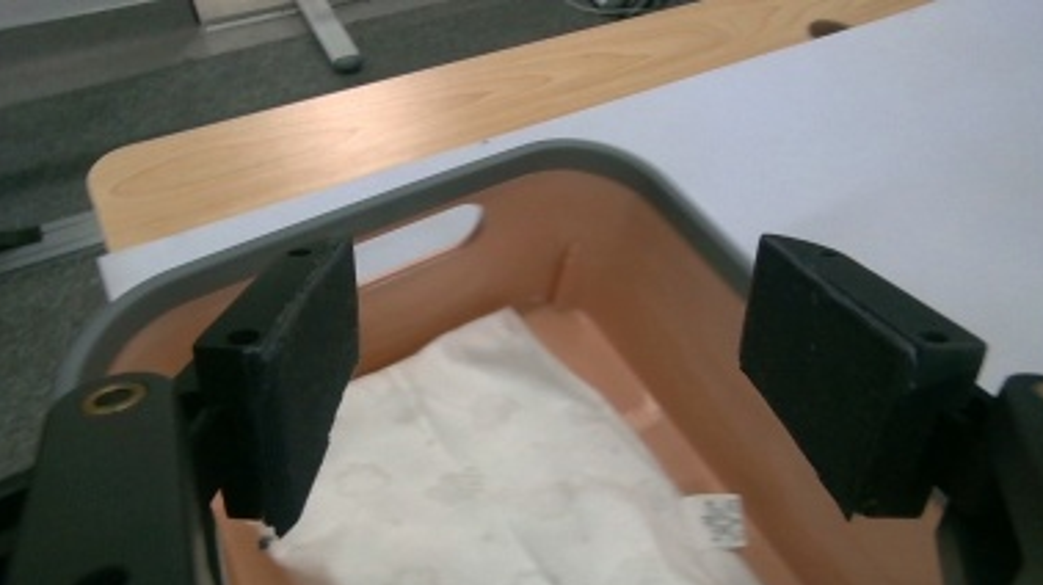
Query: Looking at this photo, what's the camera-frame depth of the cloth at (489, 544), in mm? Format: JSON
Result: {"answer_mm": 194}
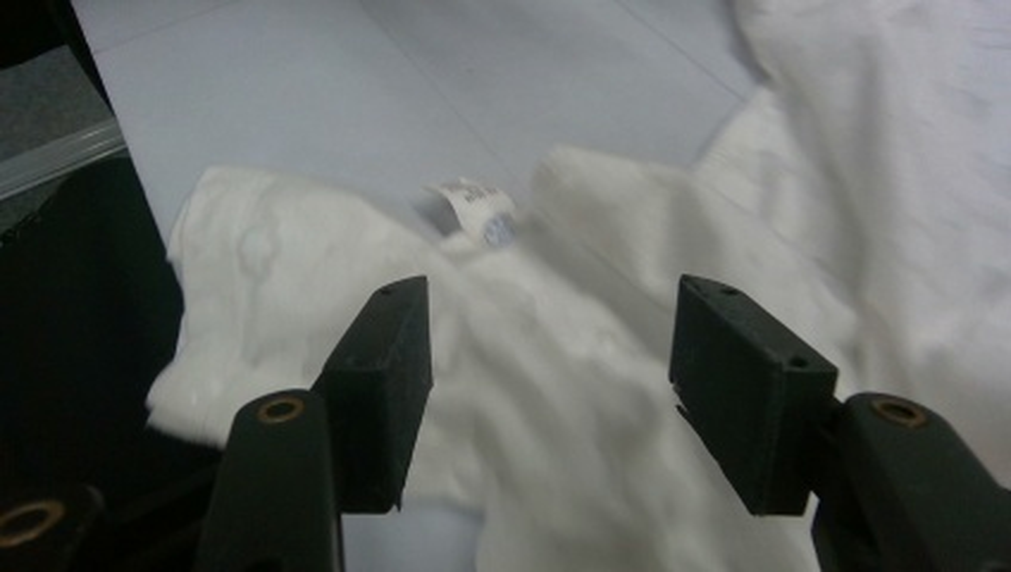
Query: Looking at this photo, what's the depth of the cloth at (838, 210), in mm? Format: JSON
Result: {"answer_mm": 169}
